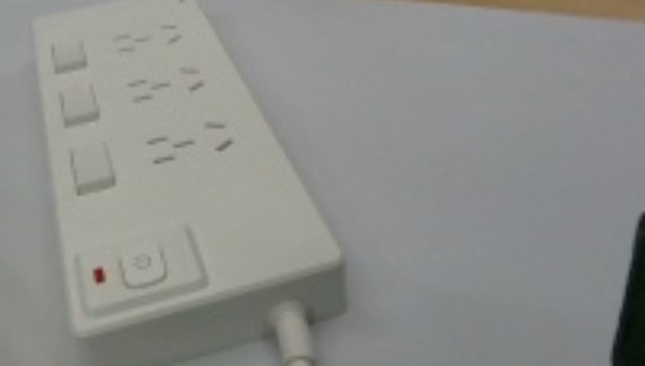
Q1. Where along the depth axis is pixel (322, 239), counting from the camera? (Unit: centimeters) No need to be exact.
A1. approx. 22 cm

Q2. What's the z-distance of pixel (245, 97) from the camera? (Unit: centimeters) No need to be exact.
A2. approx. 28 cm

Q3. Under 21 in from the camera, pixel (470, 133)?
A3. yes

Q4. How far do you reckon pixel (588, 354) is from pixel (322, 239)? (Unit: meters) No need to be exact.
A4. approx. 0.09 m

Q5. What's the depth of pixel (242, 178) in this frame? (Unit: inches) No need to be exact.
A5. approx. 10 in

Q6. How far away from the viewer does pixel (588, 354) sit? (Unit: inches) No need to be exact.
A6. approx. 9 in

